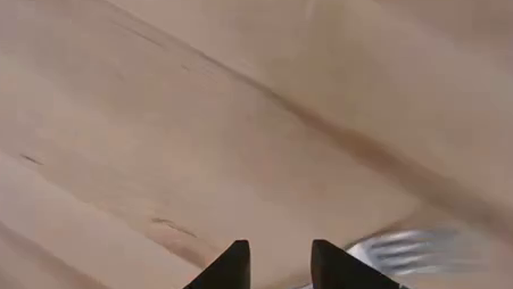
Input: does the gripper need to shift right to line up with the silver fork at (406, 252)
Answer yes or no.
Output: yes
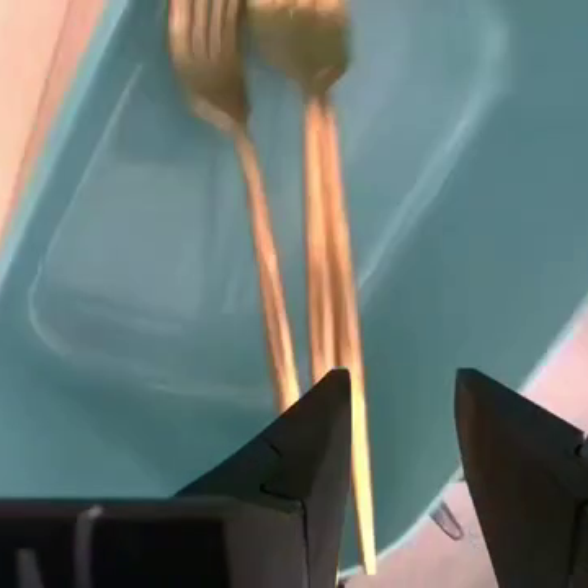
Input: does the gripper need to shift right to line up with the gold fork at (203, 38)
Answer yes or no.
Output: no
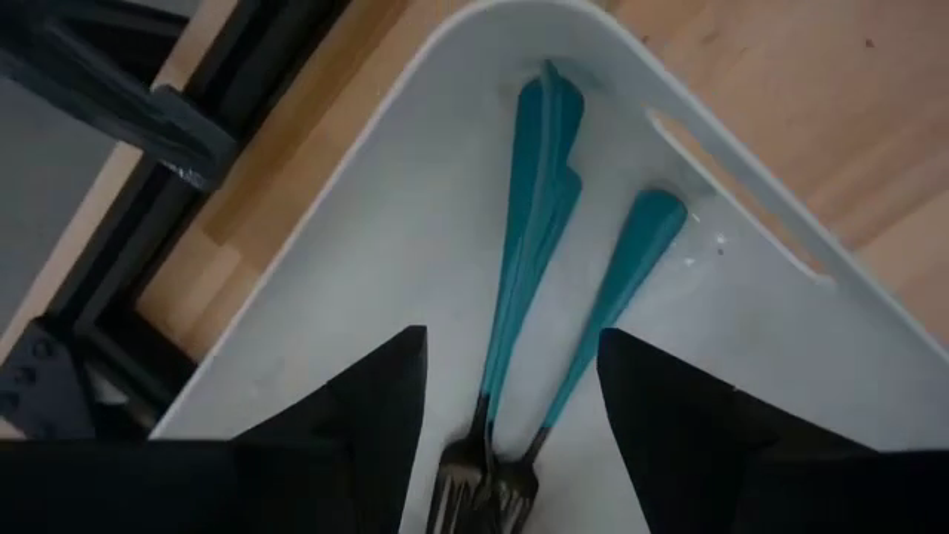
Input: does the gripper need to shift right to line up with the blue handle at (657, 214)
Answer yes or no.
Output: yes
